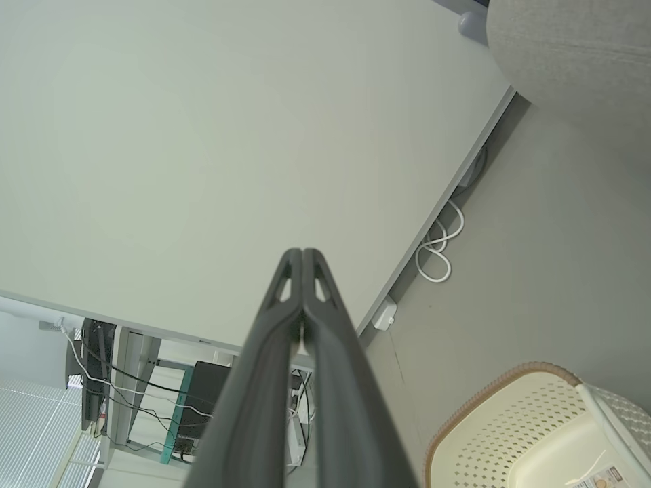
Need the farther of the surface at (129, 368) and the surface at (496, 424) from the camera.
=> Of the surface at (129, 368) and the surface at (496, 424), the more distant from the viewpoint is the surface at (129, 368).
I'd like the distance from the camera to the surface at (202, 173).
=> The camera depth at the surface at (202, 173) is 70 centimeters.
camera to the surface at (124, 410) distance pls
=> Along the camera's viewing axis, the surface at (124, 410) is 132 centimeters out.
